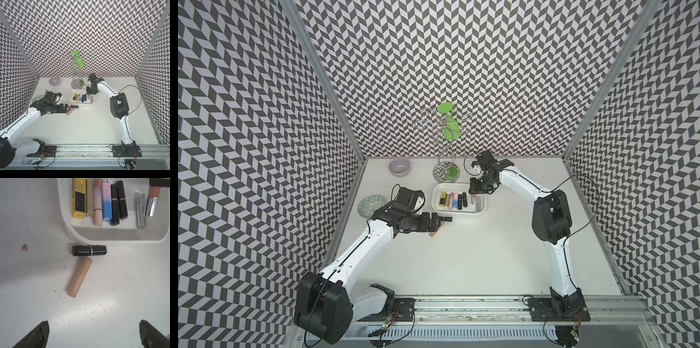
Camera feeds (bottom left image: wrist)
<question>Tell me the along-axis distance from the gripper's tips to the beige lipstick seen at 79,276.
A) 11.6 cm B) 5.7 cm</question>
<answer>A</answer>
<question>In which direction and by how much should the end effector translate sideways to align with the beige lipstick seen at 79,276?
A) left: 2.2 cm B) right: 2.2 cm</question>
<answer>A</answer>
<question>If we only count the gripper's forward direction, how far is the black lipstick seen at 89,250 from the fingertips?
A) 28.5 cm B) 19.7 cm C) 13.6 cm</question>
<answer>C</answer>
